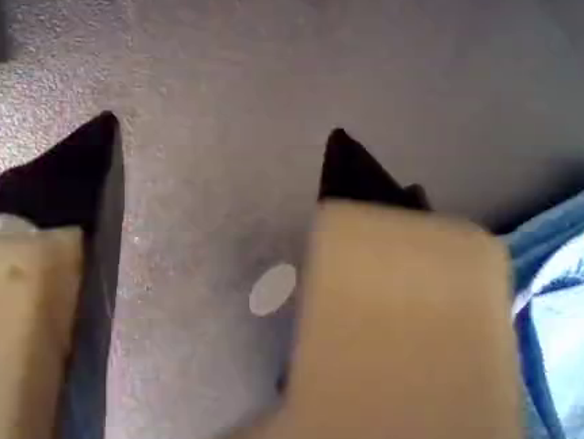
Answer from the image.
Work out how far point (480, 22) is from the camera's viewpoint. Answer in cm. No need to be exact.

25 cm

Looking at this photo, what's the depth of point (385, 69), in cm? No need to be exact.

24 cm

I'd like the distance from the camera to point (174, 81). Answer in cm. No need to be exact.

19 cm

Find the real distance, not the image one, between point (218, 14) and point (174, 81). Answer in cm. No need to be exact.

2 cm

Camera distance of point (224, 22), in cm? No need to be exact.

19 cm

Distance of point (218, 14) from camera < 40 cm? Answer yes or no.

yes

